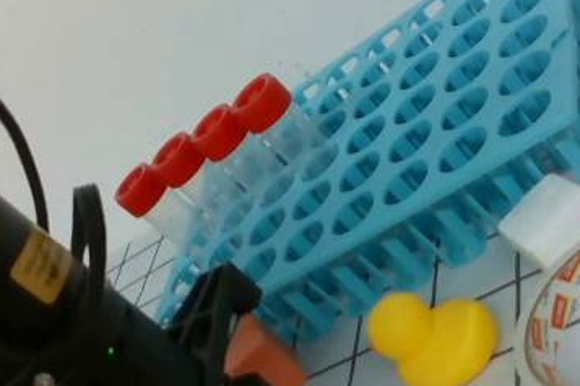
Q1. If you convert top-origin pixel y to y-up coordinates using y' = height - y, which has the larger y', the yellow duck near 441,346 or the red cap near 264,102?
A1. the red cap

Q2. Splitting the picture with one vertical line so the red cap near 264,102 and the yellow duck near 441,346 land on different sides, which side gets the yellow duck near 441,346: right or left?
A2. right

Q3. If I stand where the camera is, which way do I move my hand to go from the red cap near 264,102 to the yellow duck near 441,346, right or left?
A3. right

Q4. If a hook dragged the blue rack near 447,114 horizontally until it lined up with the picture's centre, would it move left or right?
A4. left

